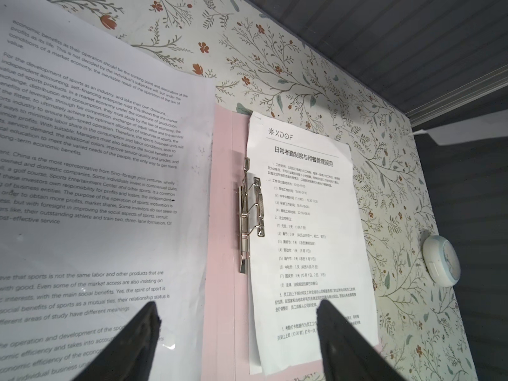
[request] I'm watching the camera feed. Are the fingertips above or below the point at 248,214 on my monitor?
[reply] below
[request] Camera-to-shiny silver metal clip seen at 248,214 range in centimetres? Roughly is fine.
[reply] 25 centimetres
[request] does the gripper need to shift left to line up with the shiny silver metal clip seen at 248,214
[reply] no
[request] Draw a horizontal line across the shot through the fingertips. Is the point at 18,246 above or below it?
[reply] above
